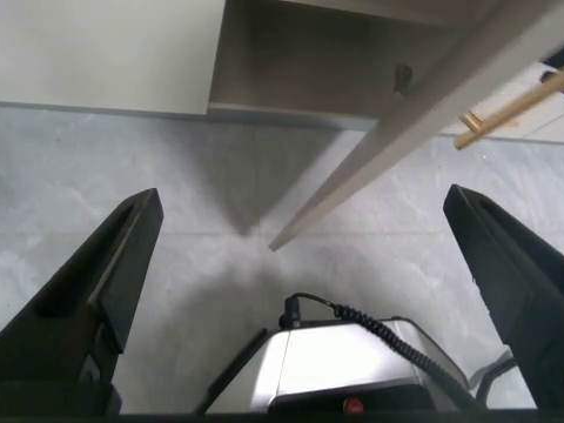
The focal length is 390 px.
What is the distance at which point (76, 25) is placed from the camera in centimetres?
51.1

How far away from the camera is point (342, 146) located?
0.946 meters

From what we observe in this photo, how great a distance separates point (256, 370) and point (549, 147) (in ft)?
3.681

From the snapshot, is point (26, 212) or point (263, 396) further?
point (26, 212)

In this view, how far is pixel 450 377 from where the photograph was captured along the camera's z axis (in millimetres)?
553

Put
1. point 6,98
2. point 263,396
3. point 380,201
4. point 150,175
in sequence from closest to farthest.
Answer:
point 263,396, point 6,98, point 150,175, point 380,201

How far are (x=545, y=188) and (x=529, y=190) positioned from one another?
0.064m

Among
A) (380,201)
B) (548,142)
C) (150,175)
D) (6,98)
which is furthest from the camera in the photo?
(548,142)

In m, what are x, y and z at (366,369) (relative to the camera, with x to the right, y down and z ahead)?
(0.121, 0.227, 0.544)

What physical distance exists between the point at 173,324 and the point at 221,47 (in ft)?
1.845

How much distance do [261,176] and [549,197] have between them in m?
0.835

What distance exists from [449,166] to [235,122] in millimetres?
572

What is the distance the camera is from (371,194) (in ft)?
3.044

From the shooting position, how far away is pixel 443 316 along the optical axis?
877 millimetres

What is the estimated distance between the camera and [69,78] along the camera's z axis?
61.3 cm

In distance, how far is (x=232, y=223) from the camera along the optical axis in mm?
814

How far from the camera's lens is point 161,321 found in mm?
717

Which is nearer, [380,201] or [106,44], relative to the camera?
[106,44]

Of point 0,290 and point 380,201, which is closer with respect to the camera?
point 0,290

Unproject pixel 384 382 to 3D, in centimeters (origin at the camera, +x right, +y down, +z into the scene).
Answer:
(14.9, 24.7, 54.6)

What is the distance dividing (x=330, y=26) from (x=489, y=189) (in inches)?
23.65

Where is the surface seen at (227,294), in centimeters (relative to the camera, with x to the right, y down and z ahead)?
(-10.9, 16.6, 76.4)

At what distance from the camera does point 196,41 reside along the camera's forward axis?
0.567 metres
